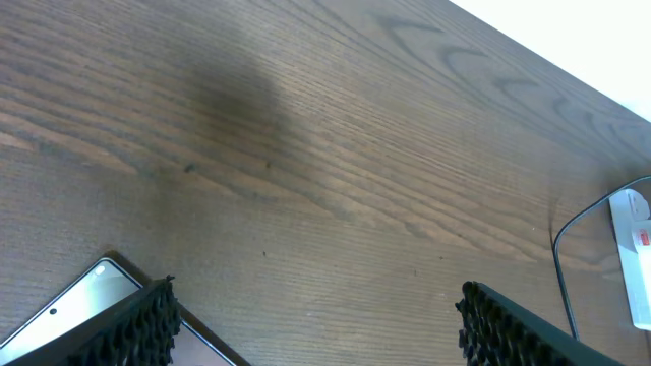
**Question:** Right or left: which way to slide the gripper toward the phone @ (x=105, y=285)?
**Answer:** Left

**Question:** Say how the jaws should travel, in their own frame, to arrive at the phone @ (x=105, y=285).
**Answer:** 0.137 metres to the left, 0.074 metres down, 0.083 metres forward

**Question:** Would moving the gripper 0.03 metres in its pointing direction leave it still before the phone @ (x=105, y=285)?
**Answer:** Yes

